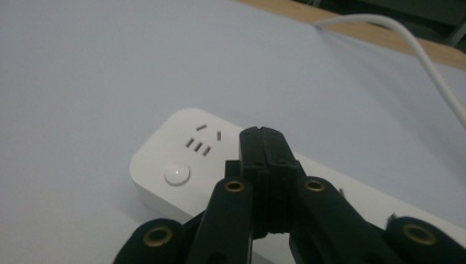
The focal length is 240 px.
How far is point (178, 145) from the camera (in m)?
0.15
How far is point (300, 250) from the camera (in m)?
0.07
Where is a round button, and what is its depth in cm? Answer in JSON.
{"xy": [177, 172], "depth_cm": 14.0}
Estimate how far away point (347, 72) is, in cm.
26.6
